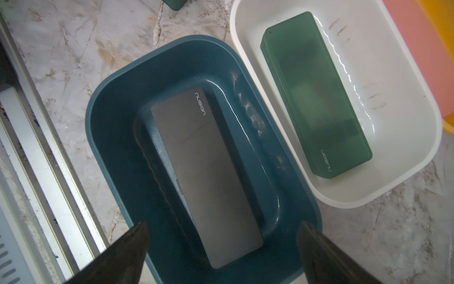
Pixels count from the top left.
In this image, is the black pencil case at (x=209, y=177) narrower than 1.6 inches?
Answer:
No
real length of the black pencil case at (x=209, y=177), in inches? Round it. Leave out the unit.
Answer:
8
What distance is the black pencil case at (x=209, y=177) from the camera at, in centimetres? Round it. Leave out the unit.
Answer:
19
